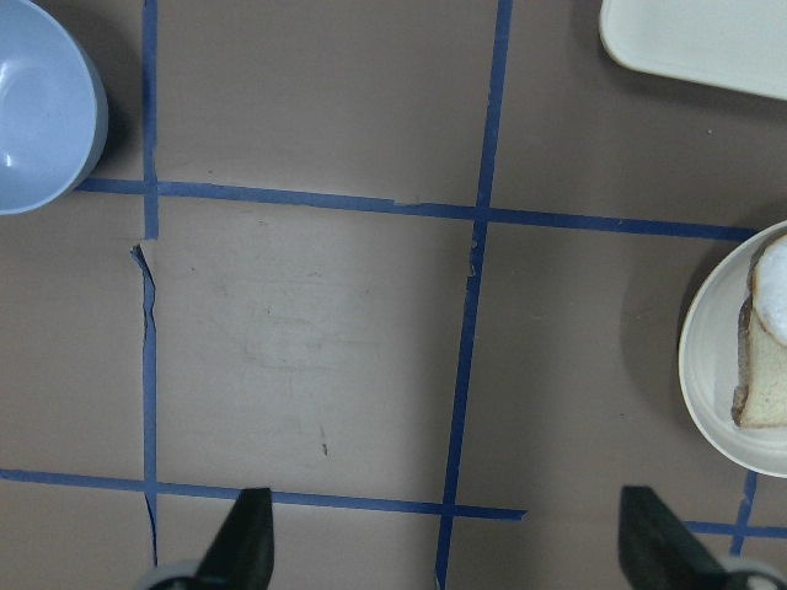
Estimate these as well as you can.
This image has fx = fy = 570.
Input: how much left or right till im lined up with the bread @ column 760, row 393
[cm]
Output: 25.6 right
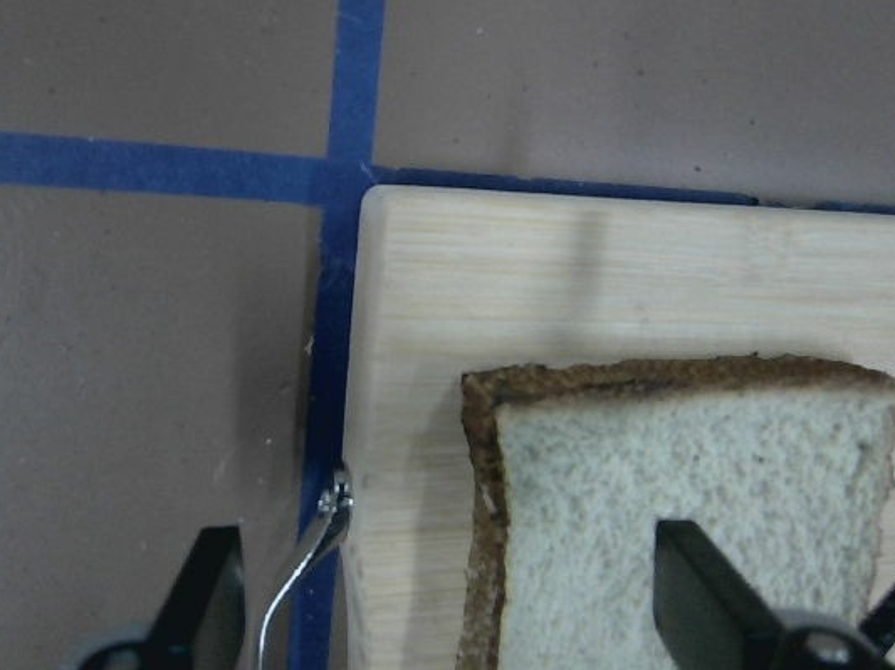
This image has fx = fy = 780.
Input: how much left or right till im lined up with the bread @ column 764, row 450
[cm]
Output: 7.2 right
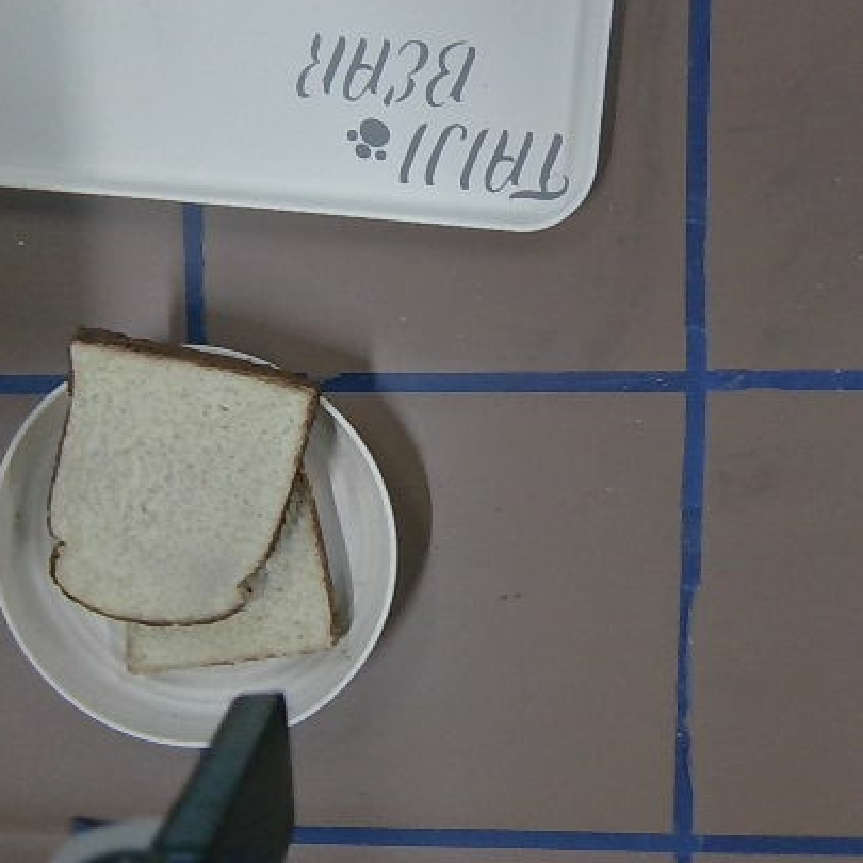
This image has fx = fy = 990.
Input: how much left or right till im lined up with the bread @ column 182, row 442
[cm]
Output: 15.9 left
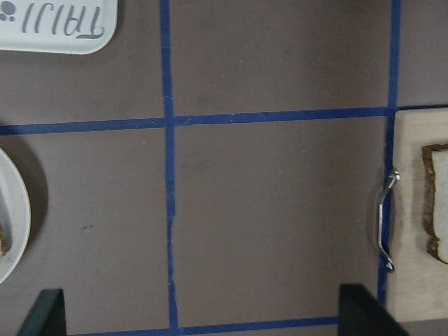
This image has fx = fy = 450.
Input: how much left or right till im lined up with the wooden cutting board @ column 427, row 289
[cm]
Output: 27.5 right
